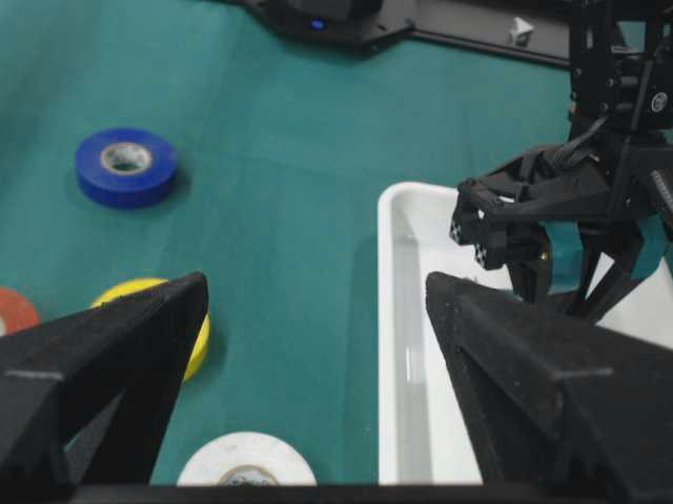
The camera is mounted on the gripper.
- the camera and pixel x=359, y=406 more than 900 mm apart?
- nope
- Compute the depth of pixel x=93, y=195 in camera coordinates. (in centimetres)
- 49.5 cm
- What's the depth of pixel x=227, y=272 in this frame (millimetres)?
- 477 mm
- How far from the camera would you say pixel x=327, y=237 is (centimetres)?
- 51.8 cm
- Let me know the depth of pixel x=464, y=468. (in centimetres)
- 41.2 cm
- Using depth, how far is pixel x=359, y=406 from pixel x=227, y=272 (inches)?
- 5.2 in
